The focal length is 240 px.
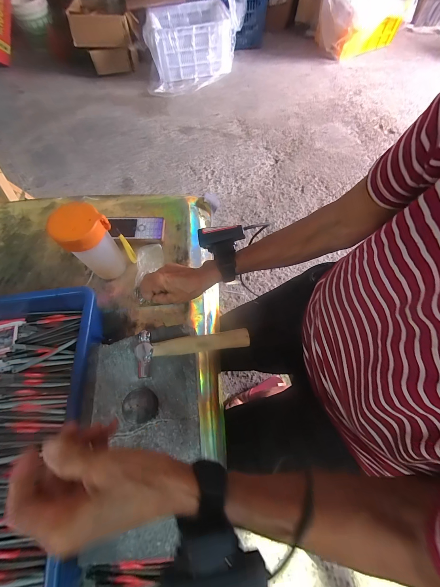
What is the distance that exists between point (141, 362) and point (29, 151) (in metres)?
1.715

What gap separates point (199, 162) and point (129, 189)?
0.414 metres

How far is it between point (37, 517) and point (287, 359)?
1.326 ft

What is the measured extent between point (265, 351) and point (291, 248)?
0.746ft

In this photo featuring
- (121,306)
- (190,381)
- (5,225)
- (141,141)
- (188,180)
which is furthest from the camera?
(141,141)

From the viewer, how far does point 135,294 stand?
0.425 metres

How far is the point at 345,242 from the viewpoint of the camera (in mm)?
314

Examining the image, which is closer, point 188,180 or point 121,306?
point 121,306

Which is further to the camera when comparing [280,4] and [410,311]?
[280,4]

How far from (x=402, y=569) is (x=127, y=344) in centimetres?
33.4

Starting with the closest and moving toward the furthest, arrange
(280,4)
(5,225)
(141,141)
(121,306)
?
(121,306), (5,225), (141,141), (280,4)

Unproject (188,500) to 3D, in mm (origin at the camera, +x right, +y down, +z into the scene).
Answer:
(-23, 150, 170)

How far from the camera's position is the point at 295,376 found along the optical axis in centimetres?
45.4

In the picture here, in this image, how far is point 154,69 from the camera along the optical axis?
5.586 feet

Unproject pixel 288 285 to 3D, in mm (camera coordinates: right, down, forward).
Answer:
(137, -16, 471)

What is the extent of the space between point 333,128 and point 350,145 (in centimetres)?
17.2

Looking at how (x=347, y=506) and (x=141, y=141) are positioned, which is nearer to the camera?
(x=347, y=506)

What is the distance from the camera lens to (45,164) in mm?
1321

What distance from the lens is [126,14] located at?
1381 mm

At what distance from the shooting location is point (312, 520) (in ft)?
0.602

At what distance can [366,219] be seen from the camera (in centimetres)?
27.6

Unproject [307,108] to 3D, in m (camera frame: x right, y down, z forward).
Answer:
(0.552, -1.168, 1.490)

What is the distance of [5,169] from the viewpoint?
1.248m
